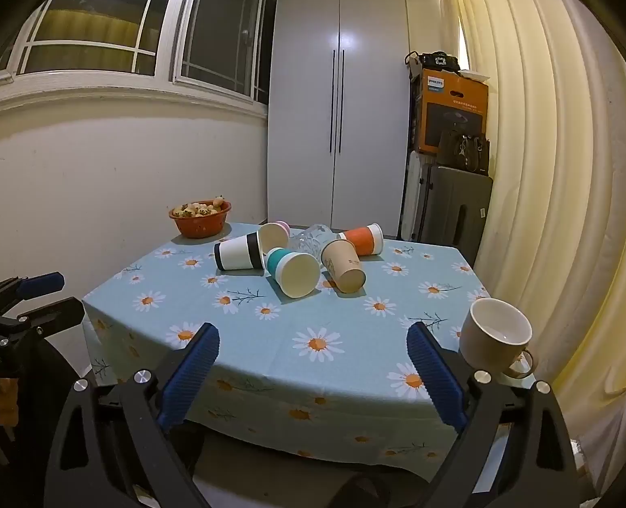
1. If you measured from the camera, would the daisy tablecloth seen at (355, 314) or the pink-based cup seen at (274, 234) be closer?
the daisy tablecloth
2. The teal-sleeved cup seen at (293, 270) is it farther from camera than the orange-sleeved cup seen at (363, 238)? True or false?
false
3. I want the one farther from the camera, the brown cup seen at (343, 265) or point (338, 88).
point (338, 88)
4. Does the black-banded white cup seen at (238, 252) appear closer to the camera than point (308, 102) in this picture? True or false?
true
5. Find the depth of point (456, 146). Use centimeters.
104.7 centimeters
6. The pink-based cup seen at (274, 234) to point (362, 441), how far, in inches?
16.9 inches
